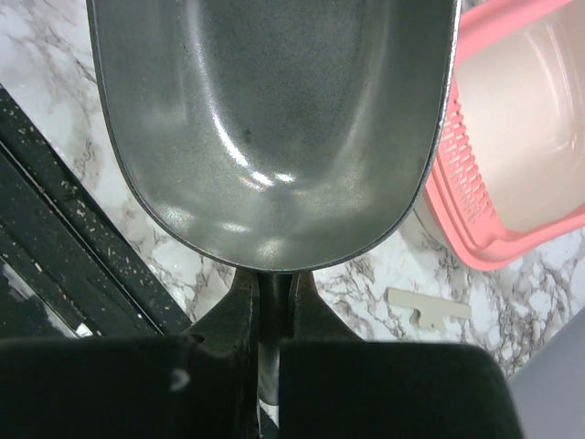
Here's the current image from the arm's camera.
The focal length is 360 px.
Prompt: If I'm looking through this camera, how far away is the spot at pixel column 569, row 353?
1) 0.291 meters
2) 0.604 meters
Response: 2) 0.604 meters

Prompt: The spot at pixel column 297, row 37 is how far from the spot at pixel column 245, row 36 in m?
Response: 0.015 meters.

Prompt: Guess how far the spot at pixel column 245, row 36 is from the lens.
1) 0.235 meters
2) 0.157 meters
3) 0.106 meters
4) 0.350 meters
Response: 3) 0.106 meters

Prompt: What's farther from the viewpoint: the spot at pixel column 98, row 114 or the spot at pixel column 297, row 37?
1) the spot at pixel column 297, row 37
2) the spot at pixel column 98, row 114
Response: 2) the spot at pixel column 98, row 114

Prompt: Does the spot at pixel column 159, row 314 or the spot at pixel column 270, row 176 sit farther from the camera?
1) the spot at pixel column 159, row 314
2) the spot at pixel column 270, row 176
Response: 1) the spot at pixel column 159, row 314

Prompt: Estimate the true distance between the spot at pixel column 159, row 314 and the spot at pixel column 270, row 176.
1) 0.520 meters
2) 0.327 meters
3) 0.206 meters
Response: 2) 0.327 meters

Prompt: How far away from the viewer does the spot at pixel column 148, row 172 sit?
1) 0.222 meters
2) 0.101 meters
Response: 2) 0.101 meters

Prompt: What is the direct line distance between the spot at pixel column 148, row 172 and the spot at pixel column 98, row 114?
1) 0.305 meters
2) 0.148 meters
3) 0.626 meters
4) 0.072 meters
Response: 1) 0.305 meters

